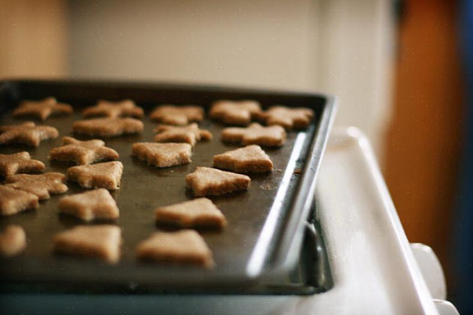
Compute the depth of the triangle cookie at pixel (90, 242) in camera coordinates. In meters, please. 0.638m
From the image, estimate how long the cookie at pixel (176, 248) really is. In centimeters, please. 5.2cm
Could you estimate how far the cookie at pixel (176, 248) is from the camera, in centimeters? 63.6cm
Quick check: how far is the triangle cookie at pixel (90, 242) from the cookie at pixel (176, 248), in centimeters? 6.0cm
